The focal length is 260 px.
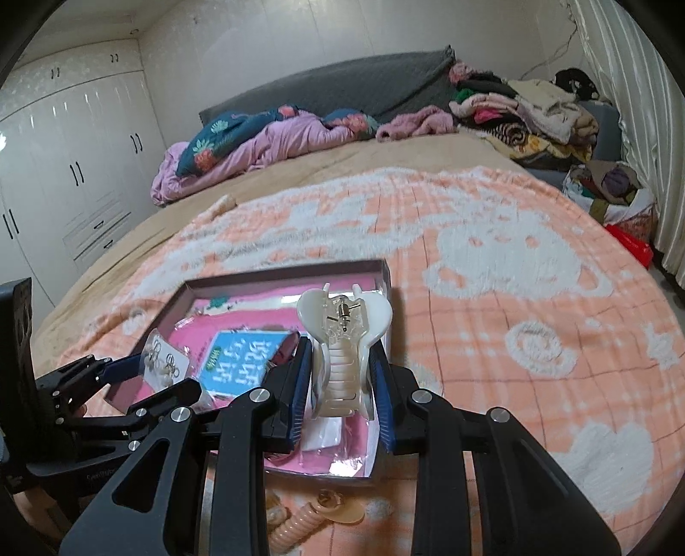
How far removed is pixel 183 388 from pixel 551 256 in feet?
1.369

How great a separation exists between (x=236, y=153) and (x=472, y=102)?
4.544ft

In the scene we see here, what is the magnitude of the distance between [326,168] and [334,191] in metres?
0.337

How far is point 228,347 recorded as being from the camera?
10.75 inches

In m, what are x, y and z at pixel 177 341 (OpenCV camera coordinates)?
(-0.223, 0.082, 0.304)

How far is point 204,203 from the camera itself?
41.38 inches

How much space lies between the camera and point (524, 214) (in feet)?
1.198

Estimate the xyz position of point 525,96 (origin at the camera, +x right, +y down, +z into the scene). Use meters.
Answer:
(1.116, -1.107, 0.973)

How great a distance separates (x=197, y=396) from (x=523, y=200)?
22.52 inches

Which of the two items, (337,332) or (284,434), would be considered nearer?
(284,434)

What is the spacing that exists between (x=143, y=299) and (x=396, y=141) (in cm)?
120.8

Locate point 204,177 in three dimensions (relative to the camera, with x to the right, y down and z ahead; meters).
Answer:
(-0.815, -0.624, 1.341)

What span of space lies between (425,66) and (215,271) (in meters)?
1.949

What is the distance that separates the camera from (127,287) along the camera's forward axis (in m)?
0.512

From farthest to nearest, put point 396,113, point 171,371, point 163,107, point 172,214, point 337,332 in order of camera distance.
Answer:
point 163,107 → point 396,113 → point 172,214 → point 171,371 → point 337,332

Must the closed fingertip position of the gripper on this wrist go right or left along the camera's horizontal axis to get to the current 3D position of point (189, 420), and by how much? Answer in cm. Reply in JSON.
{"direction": "left", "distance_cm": 4.5}

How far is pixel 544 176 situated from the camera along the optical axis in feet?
3.328

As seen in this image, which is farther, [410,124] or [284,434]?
[410,124]

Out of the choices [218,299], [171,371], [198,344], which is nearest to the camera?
[171,371]

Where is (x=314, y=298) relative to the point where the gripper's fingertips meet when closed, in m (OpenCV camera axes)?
(-0.013, -0.029, -0.008)

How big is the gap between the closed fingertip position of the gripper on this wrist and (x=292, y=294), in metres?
0.207

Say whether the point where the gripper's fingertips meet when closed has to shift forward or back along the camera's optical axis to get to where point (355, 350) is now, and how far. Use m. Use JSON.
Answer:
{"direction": "back", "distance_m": 0.022}

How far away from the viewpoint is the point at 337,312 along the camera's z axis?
0.381 ft

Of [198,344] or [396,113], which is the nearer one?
[198,344]

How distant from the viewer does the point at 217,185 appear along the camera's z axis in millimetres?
1346

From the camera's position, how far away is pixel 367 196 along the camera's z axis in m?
0.568

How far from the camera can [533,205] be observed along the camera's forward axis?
1.253 ft
